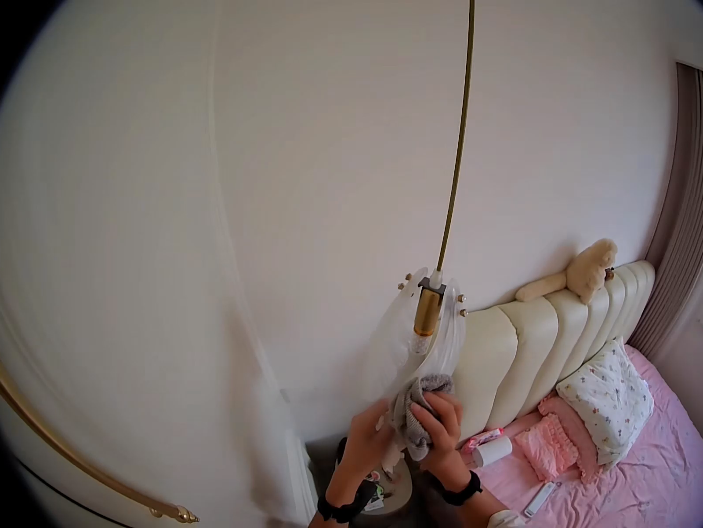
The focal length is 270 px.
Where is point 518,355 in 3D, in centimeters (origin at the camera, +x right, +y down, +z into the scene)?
(45.0, 25.0, 60.6)

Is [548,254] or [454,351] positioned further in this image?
[548,254]

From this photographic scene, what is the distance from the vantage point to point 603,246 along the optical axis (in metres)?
0.543

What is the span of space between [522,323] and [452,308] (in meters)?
0.469

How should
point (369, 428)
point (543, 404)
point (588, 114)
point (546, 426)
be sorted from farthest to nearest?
1. point (543, 404)
2. point (546, 426)
3. point (588, 114)
4. point (369, 428)

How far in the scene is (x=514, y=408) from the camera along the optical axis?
0.738 meters

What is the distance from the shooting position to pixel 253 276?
1.786 feet

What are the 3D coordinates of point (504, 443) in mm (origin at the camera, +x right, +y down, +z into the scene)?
(501, 611, 659)

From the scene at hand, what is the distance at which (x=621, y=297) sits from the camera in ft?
2.266

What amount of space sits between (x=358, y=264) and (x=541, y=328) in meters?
0.540

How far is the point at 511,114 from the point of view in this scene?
518mm

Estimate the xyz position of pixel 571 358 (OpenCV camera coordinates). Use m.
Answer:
(0.809, 0.354, 0.714)

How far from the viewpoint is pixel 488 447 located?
662mm

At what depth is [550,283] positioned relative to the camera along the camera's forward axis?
67.0 cm

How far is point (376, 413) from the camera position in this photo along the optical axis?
0.312 meters

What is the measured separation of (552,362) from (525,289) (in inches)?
12.13

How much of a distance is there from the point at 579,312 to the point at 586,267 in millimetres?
157

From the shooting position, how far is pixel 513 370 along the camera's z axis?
63.7 cm

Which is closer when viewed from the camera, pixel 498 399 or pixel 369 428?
pixel 369 428

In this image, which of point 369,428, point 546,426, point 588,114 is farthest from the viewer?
point 546,426

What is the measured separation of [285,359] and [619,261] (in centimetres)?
143.9

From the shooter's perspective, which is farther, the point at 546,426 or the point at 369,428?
the point at 546,426

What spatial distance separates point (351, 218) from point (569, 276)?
690 mm
